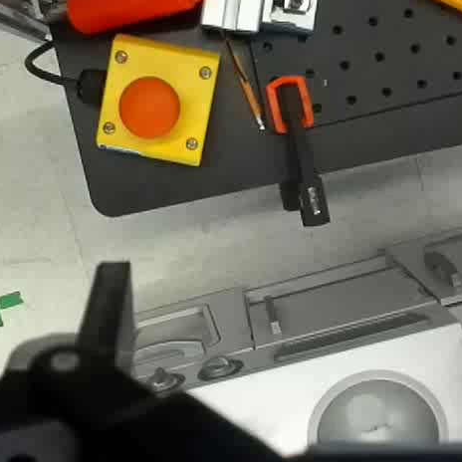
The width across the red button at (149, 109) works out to 3.9 cm.
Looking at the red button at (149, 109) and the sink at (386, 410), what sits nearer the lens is the red button.
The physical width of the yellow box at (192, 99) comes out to 7.4 cm.
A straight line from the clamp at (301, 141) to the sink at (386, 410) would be 47.8 cm long.
